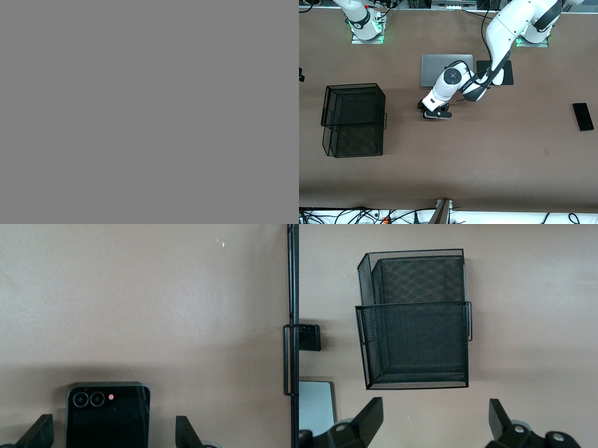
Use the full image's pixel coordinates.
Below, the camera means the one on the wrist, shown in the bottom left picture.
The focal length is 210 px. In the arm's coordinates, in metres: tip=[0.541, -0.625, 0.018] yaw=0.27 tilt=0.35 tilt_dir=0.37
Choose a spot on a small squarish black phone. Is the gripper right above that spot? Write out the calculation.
Small squarish black phone: at (107, 424)
Going straight down, the gripper lands at: (114, 420)
Gap right in the picture ~ -0.006 m
Gap up in the picture ~ -0.003 m
Picture right, in the arm's axes = (cos(yaw), sin(yaw)) = (cos(0.27), sin(0.27)) = (0.964, 0.267)
Picture up, in the arm's axes = (-sin(yaw), cos(yaw)) = (-0.267, 0.964)
Move = gap right * picture right + gap up * picture up = -0.006 * (0.964, 0.267) + (-0.003) * (-0.267, 0.964) = (-0.005, -0.004) m
New position = tip + move = (0.541, -0.625) + (-0.005, -0.004) = (0.536, -0.629) m
Distance to move = sqrt((-0.005)**2 + (-0.004)**2) = 0.006 m
Lined up (within 0.02 m)? 0.006 < 0.02, so yes
